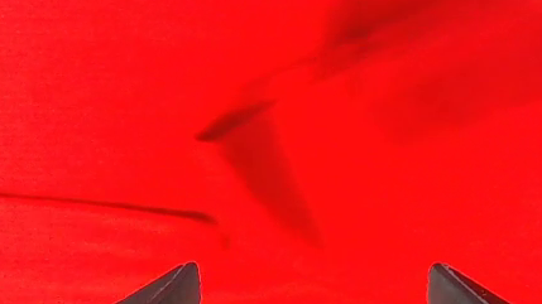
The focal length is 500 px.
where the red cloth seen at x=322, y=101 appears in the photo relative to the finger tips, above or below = above
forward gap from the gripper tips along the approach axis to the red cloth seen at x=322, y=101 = 8.0 centimeters
